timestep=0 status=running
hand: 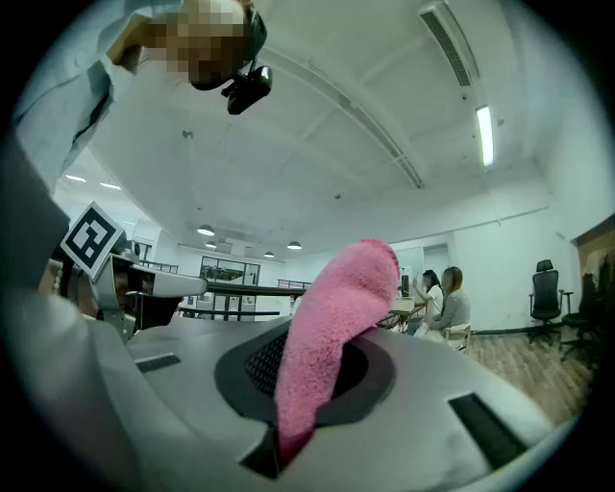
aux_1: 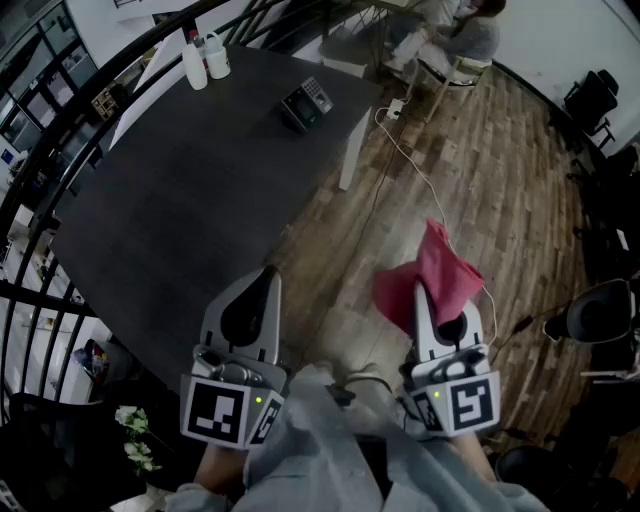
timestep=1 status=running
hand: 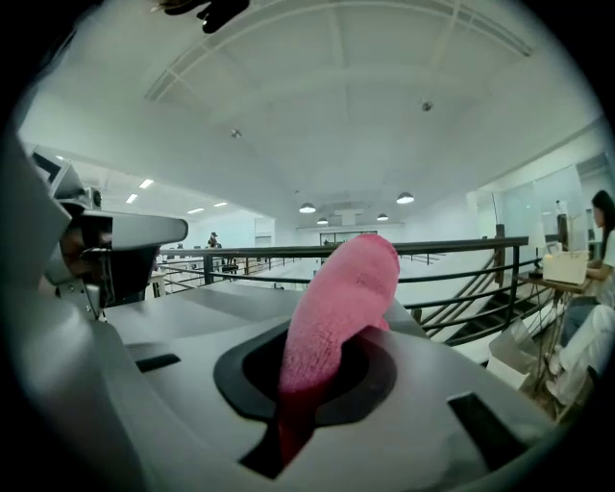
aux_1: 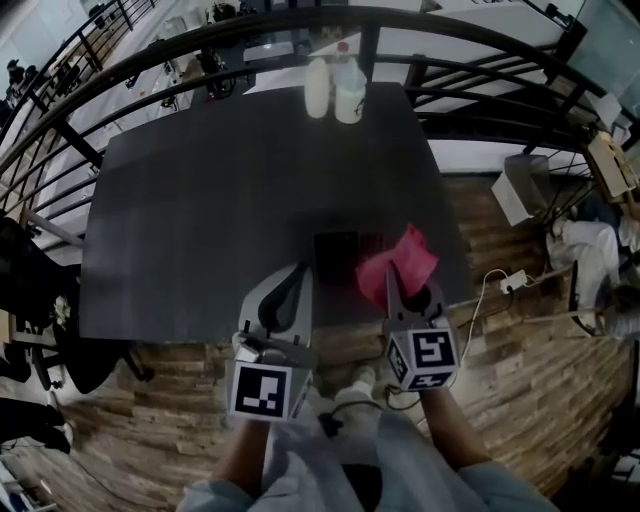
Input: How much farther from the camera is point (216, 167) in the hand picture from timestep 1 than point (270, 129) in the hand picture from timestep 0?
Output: 0.59 metres
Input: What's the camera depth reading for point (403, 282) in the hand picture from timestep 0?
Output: 3.12 metres
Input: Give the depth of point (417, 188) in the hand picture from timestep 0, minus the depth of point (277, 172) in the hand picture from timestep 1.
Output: -1.70 metres
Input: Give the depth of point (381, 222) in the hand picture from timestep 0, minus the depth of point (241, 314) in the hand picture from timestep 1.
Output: 3.26 metres
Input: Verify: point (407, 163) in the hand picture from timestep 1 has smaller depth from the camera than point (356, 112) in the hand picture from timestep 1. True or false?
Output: false
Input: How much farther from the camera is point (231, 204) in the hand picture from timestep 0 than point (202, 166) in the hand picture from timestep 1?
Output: 2.40 metres
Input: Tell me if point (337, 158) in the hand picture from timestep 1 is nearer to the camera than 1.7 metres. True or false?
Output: false
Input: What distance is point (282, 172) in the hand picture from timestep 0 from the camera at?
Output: 3.43 metres
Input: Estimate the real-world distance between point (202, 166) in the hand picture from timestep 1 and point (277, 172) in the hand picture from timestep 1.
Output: 2.62 metres
